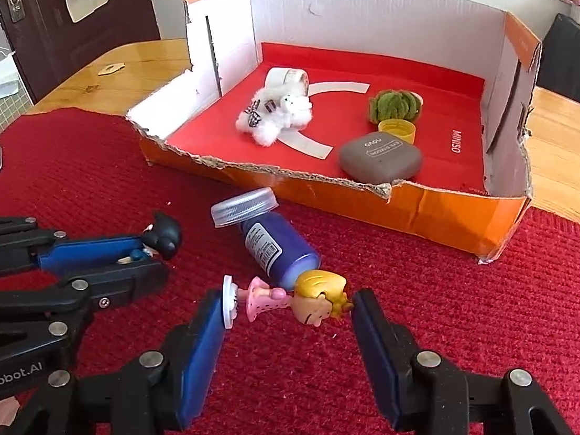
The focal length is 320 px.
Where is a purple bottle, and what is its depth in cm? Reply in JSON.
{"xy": [276, 247], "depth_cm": 16.2}
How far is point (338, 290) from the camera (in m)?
0.117
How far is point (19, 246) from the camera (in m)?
0.120
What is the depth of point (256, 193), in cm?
18.4
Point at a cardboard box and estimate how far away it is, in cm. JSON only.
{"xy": [468, 57], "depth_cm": 25.8}
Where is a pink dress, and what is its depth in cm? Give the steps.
Location: (262, 299)
Endpoints: (255, 277), (269, 310)
Size in the image = √((269 − 255)² + (310 − 277)²) = 36 px
Real size ≈ 1.4 cm
Distance from the camera = focal length × real size ÷ size in the image = 320 × 1.4 ÷ 36 = 12.4 cm
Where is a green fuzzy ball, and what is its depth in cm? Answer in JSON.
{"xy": [390, 102], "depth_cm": 24.5}
